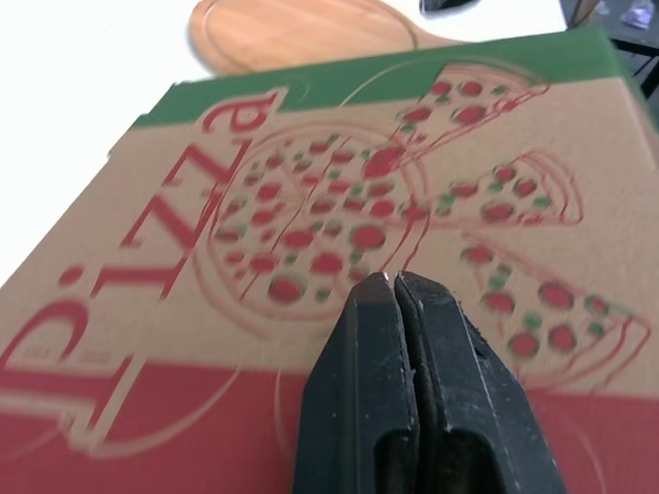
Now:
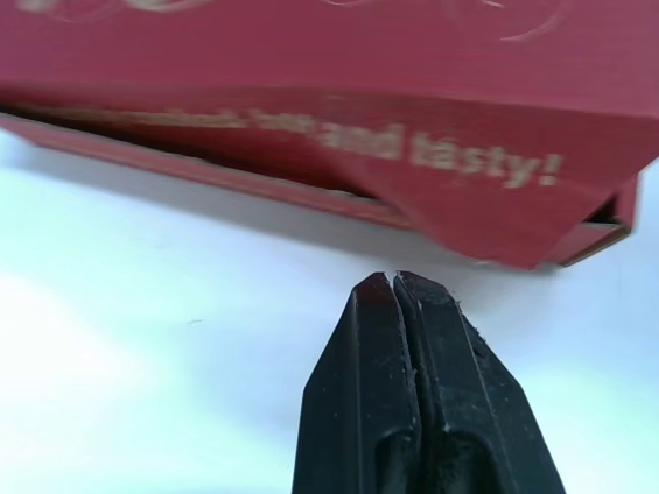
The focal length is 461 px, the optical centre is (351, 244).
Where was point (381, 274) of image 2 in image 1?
on the gripper
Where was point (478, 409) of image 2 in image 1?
on the gripper
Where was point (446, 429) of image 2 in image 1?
on the gripper
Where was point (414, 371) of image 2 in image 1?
on the gripper
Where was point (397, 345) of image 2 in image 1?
on the gripper
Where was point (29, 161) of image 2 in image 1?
out of view
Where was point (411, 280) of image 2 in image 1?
on the gripper
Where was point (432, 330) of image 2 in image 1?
on the gripper
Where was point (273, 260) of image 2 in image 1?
out of view
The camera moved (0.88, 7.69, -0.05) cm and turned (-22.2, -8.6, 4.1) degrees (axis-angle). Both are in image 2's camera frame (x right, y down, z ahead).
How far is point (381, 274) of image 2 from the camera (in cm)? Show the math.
In image 1: it moves with the camera, so can't triangulate
Depth by eye ≈ 9.7 cm
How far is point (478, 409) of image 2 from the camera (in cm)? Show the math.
In image 1: it moves with the camera, so can't triangulate
Depth by eye ≈ 6.0 cm
